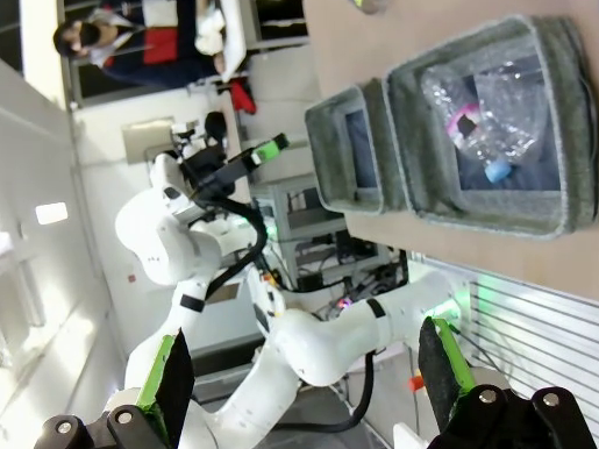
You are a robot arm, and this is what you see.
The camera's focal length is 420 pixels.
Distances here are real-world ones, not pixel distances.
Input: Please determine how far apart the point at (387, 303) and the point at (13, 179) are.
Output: About 3.319 m.
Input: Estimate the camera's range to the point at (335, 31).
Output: That's 0.854 m.
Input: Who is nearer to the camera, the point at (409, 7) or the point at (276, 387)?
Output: The closer one is the point at (409, 7).
